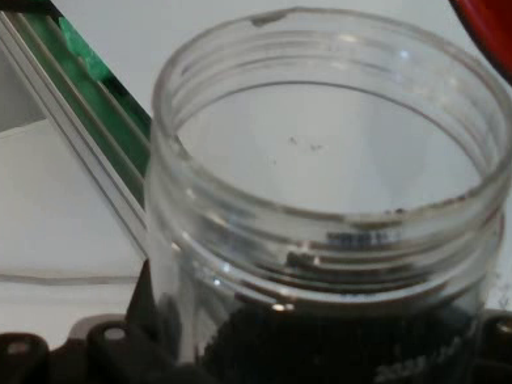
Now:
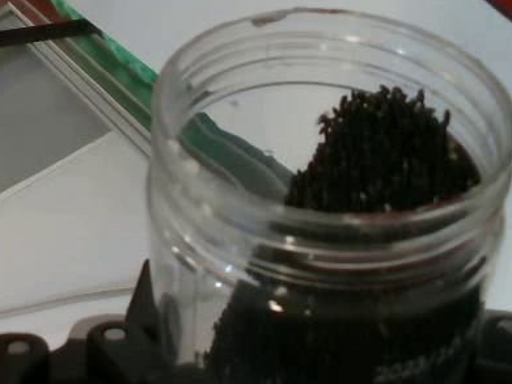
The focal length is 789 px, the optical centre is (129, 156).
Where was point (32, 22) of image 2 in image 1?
out of view
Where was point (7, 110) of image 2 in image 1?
out of view
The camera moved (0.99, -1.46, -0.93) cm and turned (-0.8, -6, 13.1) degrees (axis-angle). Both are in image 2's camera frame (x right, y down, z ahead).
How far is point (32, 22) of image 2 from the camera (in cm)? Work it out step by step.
Same point in image 1: out of view, so can't triangulate
Depth by eye ≈ 103.8 cm
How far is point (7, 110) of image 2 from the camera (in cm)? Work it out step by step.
Same point in image 1: out of view, so can't triangulate
Depth by eye ≈ 102.4 cm
